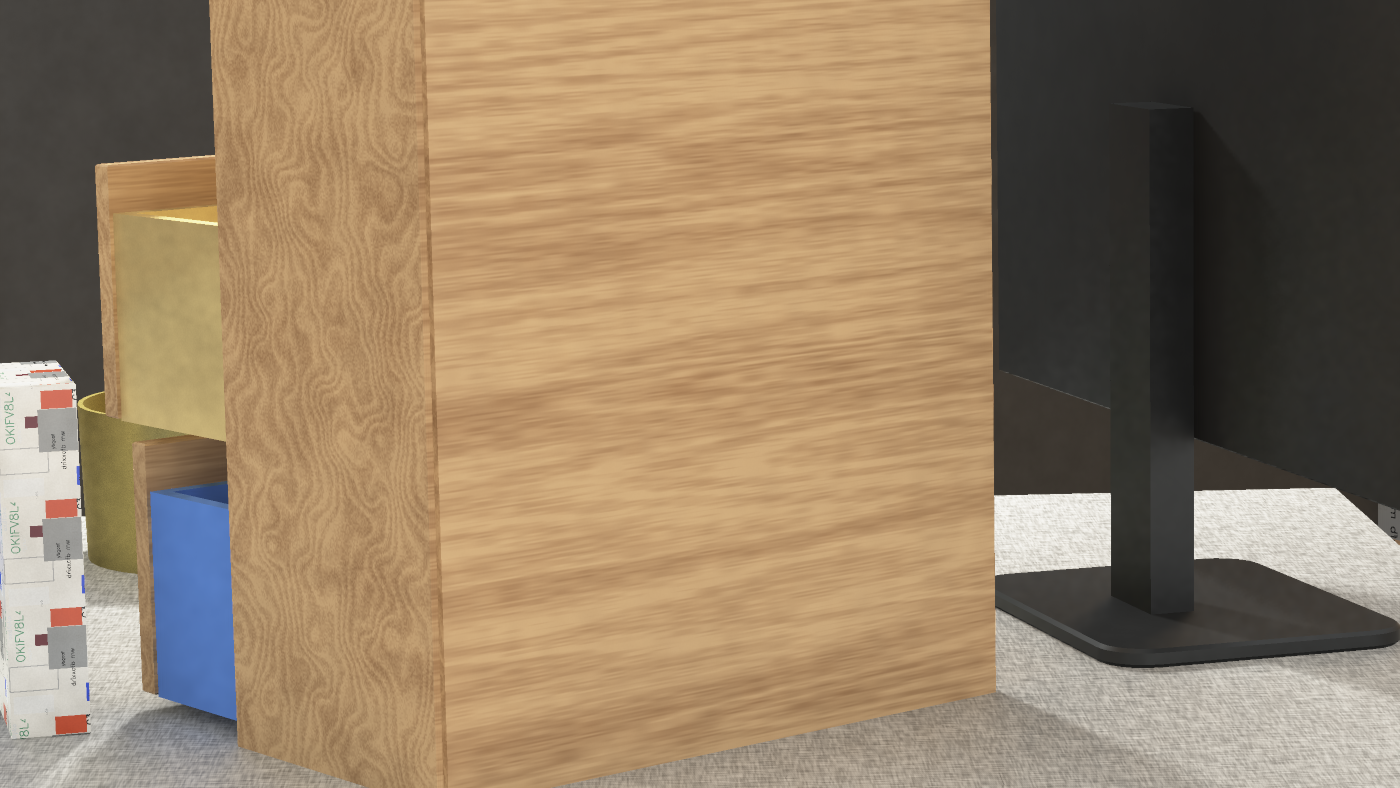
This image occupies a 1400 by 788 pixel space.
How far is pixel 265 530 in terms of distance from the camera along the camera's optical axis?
1.745 meters

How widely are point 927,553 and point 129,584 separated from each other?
1.894ft

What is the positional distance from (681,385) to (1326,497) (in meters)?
0.802

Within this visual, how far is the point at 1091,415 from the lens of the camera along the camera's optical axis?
17.589 ft

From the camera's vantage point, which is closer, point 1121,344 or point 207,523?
point 207,523

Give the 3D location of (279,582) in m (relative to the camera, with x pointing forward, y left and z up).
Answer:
(1.740, 0.196, -0.088)

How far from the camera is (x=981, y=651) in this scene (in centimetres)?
185.8

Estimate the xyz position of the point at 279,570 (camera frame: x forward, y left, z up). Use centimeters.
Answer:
(173.9, 19.6, -8.2)

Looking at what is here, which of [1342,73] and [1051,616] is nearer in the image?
[1342,73]

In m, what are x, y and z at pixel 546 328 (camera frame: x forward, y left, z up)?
(1.666, 0.068, 0.029)

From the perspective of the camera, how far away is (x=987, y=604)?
6.093 feet

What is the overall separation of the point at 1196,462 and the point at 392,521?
12.836 ft

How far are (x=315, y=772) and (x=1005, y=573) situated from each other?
0.572 meters

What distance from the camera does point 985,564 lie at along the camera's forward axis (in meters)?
1.853

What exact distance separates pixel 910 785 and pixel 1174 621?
13.36 inches

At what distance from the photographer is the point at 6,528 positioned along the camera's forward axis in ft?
5.876

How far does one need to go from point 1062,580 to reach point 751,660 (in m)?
0.380

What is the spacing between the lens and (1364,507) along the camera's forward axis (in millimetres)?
5667

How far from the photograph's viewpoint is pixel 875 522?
180.4 centimetres

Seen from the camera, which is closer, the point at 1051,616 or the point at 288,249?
the point at 288,249

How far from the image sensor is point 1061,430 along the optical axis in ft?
17.502
